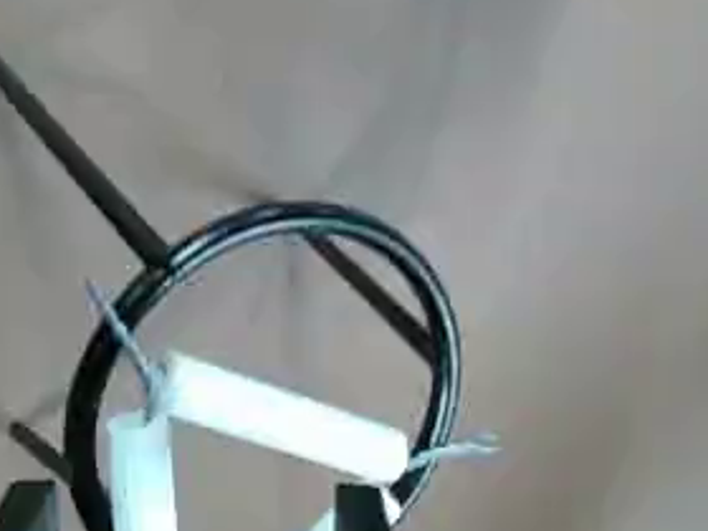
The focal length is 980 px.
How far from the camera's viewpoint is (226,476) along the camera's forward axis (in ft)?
1.119

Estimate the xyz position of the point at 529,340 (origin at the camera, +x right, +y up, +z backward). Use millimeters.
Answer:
(67, -29, -394)

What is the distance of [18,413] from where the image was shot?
294 mm

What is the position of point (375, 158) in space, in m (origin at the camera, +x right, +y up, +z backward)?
(0.007, 0.036, -0.332)

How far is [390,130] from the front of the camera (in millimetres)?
332

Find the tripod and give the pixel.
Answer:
(448, 337)

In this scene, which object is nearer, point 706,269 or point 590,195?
point 590,195

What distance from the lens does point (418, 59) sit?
0.329m

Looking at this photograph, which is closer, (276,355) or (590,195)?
(276,355)

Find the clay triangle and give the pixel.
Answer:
[286, 413]

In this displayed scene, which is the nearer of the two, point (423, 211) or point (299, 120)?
point (299, 120)

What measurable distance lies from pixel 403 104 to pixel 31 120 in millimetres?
132

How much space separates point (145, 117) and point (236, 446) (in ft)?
0.395

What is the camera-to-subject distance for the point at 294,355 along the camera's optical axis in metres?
0.340

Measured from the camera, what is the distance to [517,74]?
0.352m

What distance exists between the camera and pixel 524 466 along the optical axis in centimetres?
41.5

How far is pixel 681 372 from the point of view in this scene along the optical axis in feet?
1.467

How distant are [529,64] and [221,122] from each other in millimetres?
119

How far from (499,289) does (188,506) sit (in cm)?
14.0
